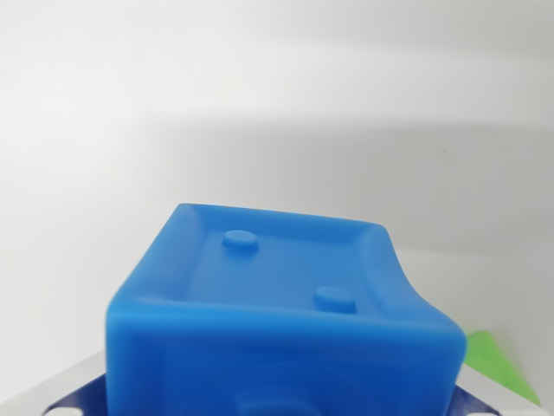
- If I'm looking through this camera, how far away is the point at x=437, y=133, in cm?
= 19.9
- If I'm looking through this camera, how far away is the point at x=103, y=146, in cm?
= 20.2
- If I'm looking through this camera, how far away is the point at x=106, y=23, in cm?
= 18.7
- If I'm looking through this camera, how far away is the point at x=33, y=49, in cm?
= 19.0
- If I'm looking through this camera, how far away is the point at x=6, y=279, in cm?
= 22.1
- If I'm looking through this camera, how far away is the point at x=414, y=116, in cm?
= 19.7
